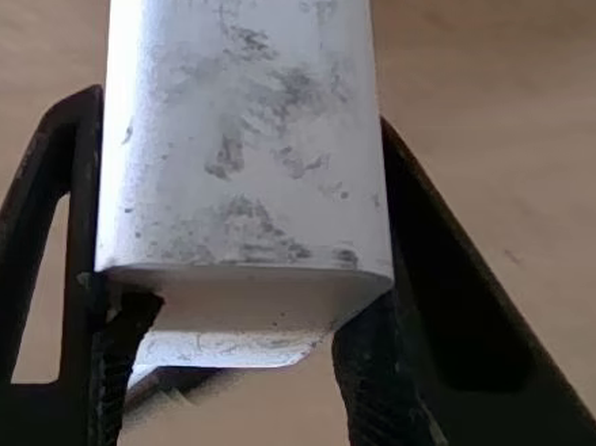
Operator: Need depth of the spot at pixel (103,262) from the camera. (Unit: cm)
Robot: 9.0 cm
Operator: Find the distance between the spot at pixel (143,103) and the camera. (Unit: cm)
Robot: 9.5 cm
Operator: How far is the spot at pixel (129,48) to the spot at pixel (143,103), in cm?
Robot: 0.8 cm
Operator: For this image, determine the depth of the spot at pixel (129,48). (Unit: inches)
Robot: 3.9 in
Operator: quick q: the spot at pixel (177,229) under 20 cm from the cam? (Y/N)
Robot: Y
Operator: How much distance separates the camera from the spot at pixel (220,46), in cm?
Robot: 9.9 cm
